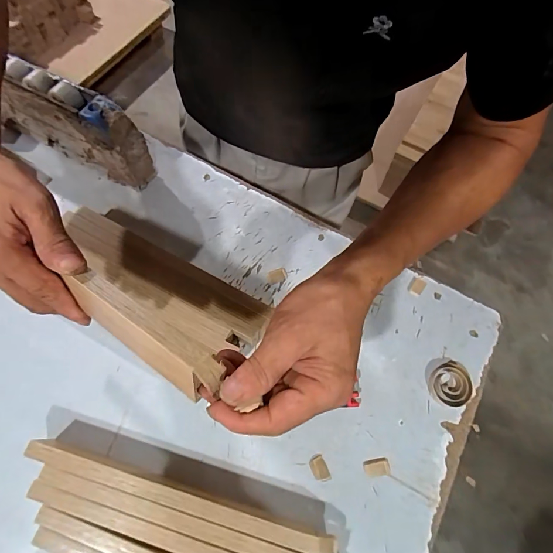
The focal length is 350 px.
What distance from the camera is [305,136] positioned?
1.669 ft

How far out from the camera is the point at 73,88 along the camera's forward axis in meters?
0.456

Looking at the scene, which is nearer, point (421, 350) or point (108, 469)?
point (108, 469)

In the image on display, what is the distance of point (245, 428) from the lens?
8.48 inches

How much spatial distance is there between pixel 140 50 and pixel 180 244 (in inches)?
79.79

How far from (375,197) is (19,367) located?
1.351m

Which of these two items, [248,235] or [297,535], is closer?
[297,535]

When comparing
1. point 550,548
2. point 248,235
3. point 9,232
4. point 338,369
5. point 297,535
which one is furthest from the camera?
point 550,548

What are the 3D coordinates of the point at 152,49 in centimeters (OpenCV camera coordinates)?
(-70.6, -129.3, 201.7)

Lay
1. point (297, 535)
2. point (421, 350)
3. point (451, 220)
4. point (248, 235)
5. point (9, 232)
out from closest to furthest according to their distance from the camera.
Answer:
1. point (9, 232)
2. point (451, 220)
3. point (297, 535)
4. point (421, 350)
5. point (248, 235)

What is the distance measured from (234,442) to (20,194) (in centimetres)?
32.4

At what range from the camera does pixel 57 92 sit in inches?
17.81

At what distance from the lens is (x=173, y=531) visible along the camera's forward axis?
333 millimetres

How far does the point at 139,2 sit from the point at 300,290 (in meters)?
2.338

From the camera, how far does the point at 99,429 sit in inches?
16.13

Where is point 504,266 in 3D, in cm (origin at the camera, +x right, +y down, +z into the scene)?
(100.7, -4.3, 156.3)

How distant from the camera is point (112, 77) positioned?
6.155 feet

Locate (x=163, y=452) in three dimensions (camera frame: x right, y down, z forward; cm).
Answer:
(-12.8, 20.1, 40.3)

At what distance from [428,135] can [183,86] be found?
1.141 m

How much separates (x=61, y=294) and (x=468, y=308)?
494 mm

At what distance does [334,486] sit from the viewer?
398 mm

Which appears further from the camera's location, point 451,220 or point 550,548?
point 550,548

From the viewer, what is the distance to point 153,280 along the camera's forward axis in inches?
17.01
